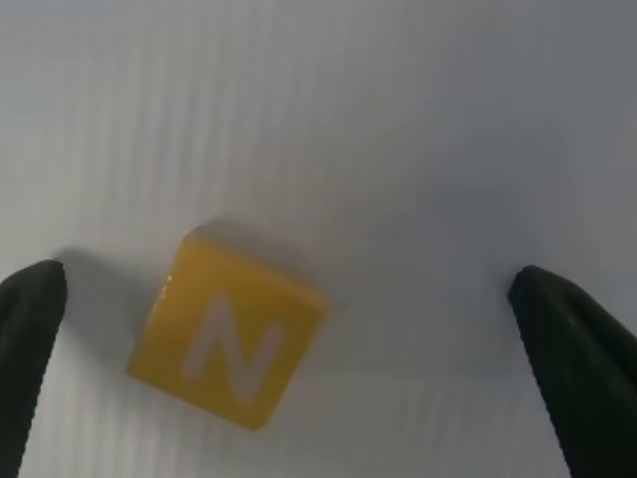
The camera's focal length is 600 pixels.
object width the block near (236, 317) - 29 millimeters
